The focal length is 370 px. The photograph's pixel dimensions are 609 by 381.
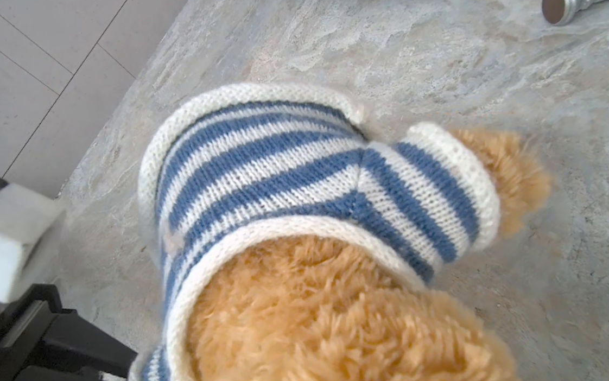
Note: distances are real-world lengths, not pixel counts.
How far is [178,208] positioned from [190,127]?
3.3 centimetres

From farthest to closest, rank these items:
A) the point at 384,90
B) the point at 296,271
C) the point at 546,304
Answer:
the point at 384,90
the point at 546,304
the point at 296,271

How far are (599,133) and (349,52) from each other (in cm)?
23.6

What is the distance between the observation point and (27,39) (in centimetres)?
55.5

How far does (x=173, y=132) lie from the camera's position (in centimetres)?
15.2

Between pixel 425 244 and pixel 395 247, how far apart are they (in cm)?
1.1

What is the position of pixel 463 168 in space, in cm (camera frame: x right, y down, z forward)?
(5.2, -0.6, 12.0)

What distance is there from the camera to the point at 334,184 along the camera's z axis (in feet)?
0.399

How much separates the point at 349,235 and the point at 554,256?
7.56 inches

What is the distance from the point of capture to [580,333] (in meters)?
0.205

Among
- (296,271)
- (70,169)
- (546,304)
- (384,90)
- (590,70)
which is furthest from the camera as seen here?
(70,169)

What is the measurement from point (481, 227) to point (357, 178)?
0.045 meters

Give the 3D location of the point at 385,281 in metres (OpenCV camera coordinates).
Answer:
(0.024, 0.026, 0.108)

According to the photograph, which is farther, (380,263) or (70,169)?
(70,169)

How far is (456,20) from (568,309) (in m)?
0.256

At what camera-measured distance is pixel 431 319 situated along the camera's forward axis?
0.313ft

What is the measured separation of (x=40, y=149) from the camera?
593mm

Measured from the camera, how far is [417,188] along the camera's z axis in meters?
0.121

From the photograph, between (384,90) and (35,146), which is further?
(35,146)

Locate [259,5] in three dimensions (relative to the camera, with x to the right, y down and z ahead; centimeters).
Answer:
(-6.1, -22.6, 52.7)

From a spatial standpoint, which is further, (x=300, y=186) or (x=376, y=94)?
(x=376, y=94)

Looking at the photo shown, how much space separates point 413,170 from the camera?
12.3cm

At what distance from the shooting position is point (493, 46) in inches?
12.86
